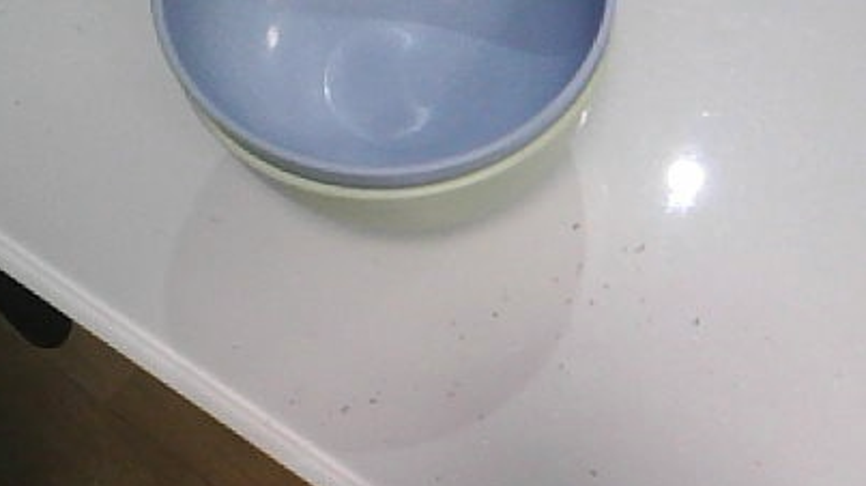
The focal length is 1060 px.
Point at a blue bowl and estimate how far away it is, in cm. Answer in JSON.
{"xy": [383, 11], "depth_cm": 37.0}
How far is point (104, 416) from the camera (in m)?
1.27
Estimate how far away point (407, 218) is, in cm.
32.1
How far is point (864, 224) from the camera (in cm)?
36.0
